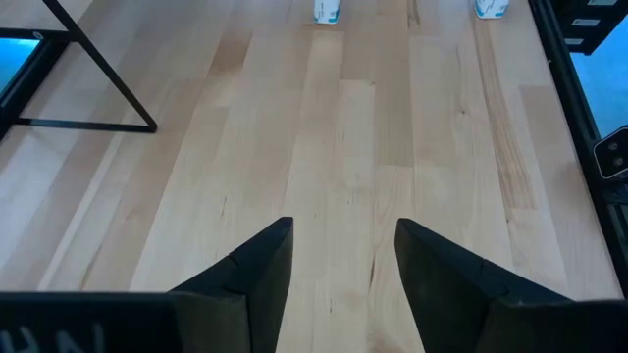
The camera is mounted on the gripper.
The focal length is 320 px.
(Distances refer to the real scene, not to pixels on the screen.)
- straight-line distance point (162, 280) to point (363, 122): 288mm.
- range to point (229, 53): 468mm.
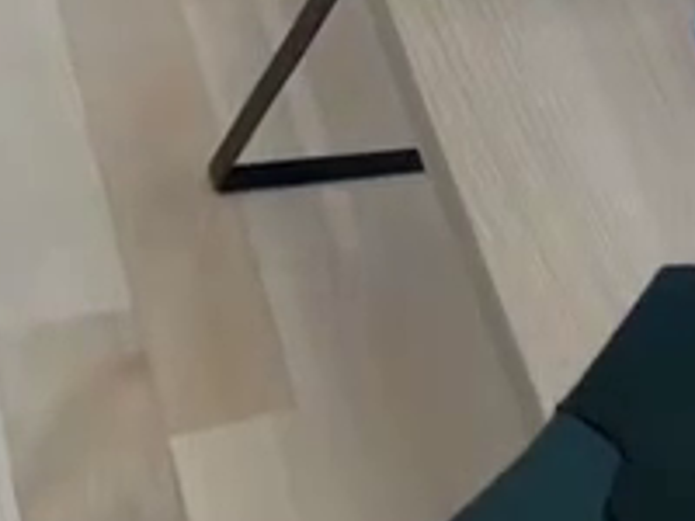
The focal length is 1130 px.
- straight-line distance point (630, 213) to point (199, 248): 178mm.
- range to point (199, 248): 438mm.
